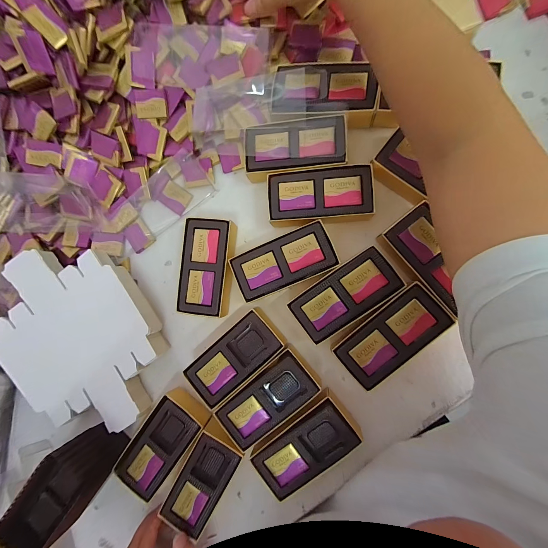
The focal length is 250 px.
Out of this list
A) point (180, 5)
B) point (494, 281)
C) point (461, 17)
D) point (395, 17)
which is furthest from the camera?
point (180, 5)

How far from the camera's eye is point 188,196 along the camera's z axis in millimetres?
331

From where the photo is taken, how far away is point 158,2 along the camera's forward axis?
29.0cm

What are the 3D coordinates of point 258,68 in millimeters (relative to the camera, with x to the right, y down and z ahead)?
(-18, -242, 293)

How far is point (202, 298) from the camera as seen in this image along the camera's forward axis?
293mm

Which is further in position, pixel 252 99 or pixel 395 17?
pixel 252 99

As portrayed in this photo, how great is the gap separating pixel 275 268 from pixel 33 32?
15.33 inches

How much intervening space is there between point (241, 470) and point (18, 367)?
1.032ft

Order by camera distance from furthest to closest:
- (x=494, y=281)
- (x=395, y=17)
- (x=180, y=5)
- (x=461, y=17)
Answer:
(x=180, y=5)
(x=461, y=17)
(x=395, y=17)
(x=494, y=281)

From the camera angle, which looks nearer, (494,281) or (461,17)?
(494,281)

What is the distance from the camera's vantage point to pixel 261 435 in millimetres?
273

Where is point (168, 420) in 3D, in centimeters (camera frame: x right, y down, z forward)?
(-12.5, 17.3, 29.5)

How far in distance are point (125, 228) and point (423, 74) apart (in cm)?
36.3

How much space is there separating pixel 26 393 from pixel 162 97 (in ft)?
1.354

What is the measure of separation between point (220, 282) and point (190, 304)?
0.146ft

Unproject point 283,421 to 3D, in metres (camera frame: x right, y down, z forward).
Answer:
(0.010, 0.161, 0.271)

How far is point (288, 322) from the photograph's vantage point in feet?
1.001

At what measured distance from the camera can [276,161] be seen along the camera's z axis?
0.934 ft

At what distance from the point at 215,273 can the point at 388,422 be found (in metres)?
0.260

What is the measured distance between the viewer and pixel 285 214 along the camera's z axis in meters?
0.282

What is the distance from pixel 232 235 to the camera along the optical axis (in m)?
0.293

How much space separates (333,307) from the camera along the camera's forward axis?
0.267m
